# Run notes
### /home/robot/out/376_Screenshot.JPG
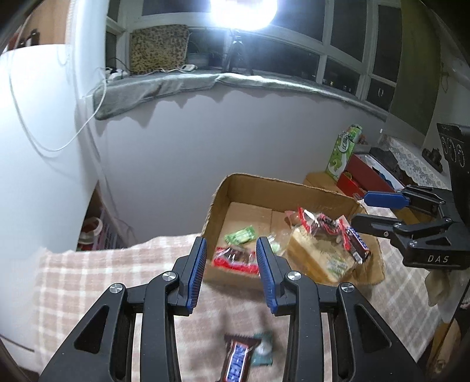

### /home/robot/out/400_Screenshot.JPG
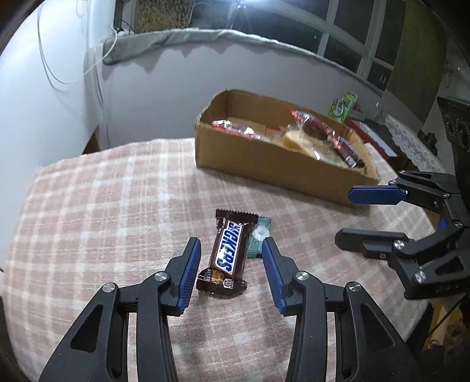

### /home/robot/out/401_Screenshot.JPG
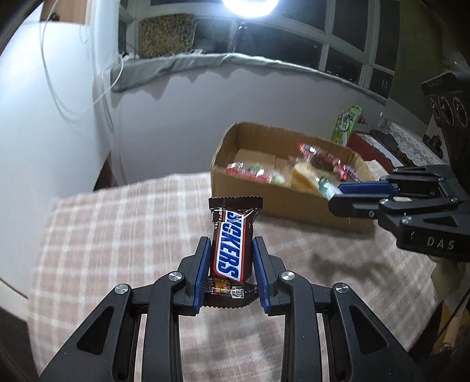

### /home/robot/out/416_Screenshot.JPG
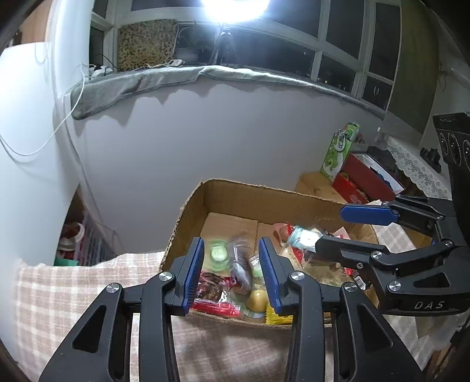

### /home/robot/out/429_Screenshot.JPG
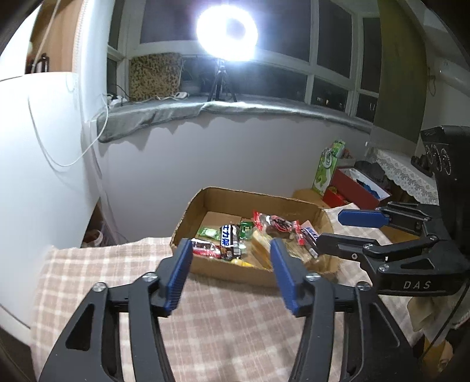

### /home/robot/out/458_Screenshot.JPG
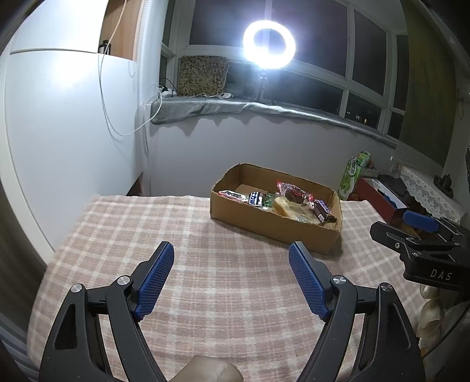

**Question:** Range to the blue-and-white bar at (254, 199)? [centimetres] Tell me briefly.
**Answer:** About 39.2 cm from the camera.

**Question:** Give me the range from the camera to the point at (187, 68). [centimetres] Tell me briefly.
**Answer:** 110.0 cm or so.

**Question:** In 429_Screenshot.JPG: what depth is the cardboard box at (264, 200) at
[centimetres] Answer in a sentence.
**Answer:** The camera is 36.5 cm from the cardboard box at (264, 200).

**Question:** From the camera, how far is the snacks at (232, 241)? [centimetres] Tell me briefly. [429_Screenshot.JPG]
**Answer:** Somewhere near 30.4 cm.

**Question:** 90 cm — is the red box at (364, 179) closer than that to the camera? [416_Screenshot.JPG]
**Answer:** yes

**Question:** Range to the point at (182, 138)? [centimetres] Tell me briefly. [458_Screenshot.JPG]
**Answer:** 75.0 cm or so.

